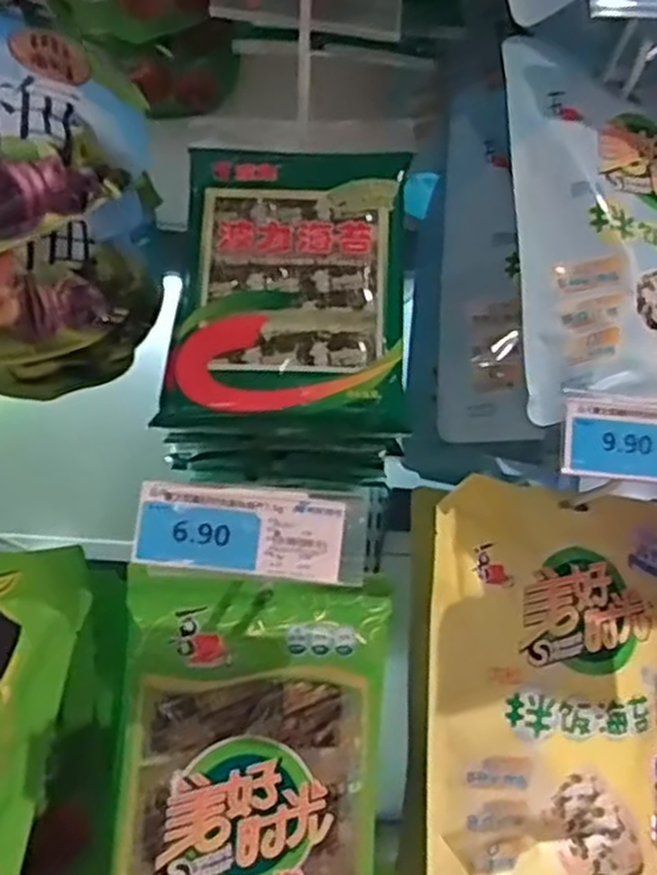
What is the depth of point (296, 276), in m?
0.479
